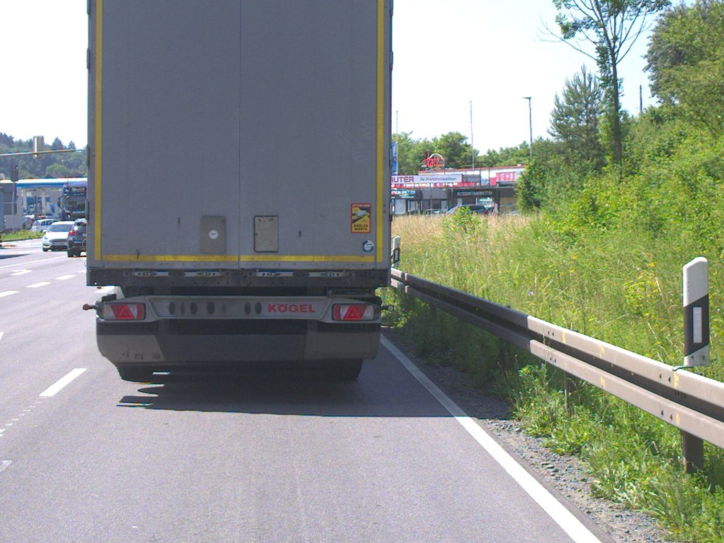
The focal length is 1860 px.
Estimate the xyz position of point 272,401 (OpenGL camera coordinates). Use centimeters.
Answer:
(-78, -112, -1612)

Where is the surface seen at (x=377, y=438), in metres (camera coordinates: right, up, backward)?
(0.11, -1.20, -13.47)

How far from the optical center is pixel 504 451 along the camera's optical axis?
12.7 metres

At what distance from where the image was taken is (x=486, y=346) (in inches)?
805

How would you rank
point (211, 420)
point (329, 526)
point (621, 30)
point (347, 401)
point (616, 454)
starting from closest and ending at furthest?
1. point (329, 526)
2. point (616, 454)
3. point (211, 420)
4. point (347, 401)
5. point (621, 30)

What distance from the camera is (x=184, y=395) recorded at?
16207 millimetres

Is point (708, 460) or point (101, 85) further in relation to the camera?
point (101, 85)

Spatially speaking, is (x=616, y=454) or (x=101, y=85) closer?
(x=616, y=454)

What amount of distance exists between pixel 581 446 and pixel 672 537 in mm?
3329

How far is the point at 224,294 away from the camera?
18.7 meters

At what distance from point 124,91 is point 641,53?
34168 mm

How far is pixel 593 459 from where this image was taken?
39.8ft

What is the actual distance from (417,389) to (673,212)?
1737 centimetres

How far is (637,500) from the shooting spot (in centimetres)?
1026

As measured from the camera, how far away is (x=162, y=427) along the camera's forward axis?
1420cm

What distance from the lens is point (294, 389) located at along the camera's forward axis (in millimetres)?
17327

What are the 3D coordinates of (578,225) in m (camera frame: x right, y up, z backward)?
(4.64, 0.98, -40.10)

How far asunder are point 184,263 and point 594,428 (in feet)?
13.0

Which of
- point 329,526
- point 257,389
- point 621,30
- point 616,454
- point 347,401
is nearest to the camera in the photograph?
point 329,526

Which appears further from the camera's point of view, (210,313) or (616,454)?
(210,313)

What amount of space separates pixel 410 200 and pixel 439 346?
701 cm

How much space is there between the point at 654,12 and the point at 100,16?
112 ft

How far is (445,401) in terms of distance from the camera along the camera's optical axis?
1628cm
